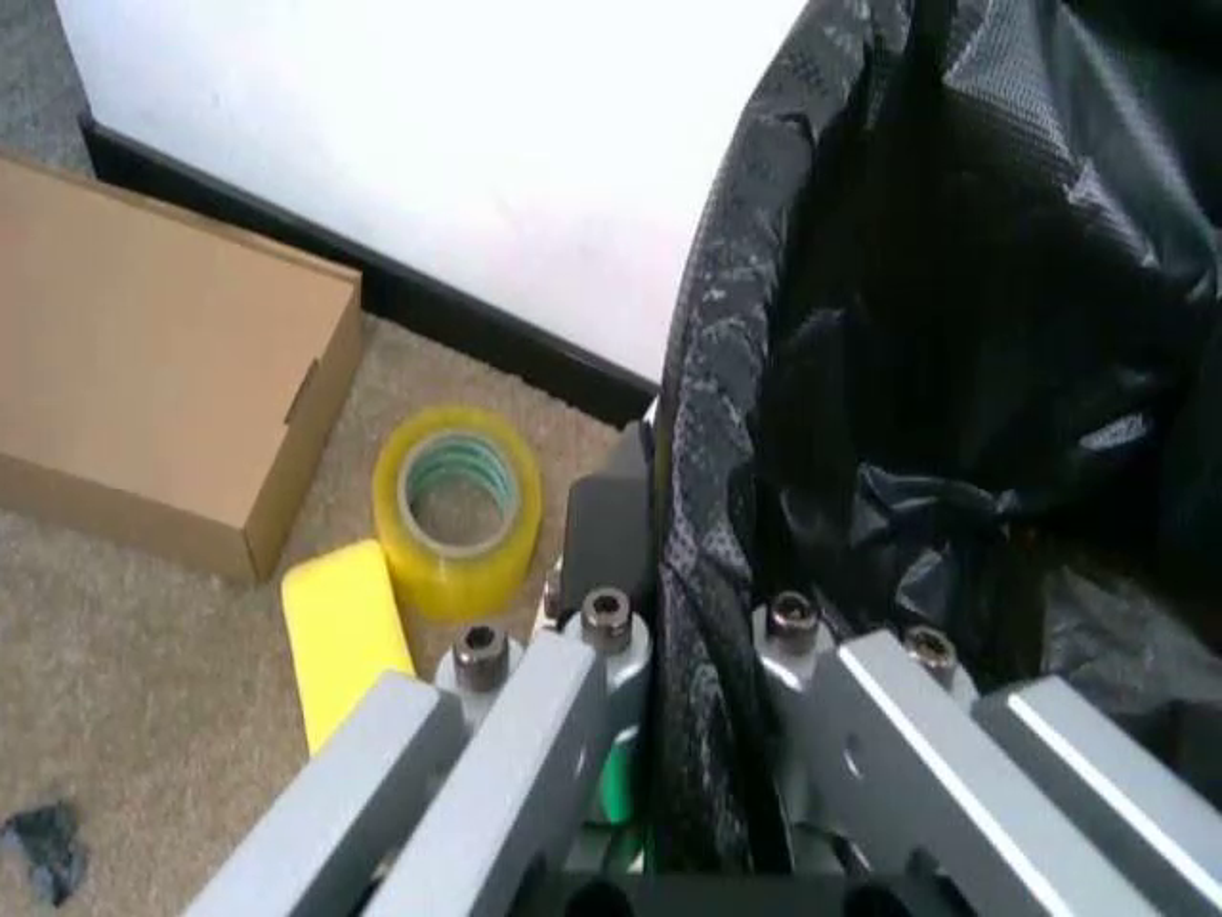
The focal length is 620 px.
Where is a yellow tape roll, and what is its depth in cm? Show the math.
Location: (447, 581)
Opposite edges: (375, 514), (541, 514)
Span in the image = 541 - 375 = 166 px
True span ~ 11.8 cm
Depth = focal length * true span / span in the image = 620 * 11.8 / 166 = 44.1 cm
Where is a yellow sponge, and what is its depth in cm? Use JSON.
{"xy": [340, 616], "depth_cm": 39.8}
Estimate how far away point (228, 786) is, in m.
0.362
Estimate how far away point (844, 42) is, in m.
0.107
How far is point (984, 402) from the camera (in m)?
0.166
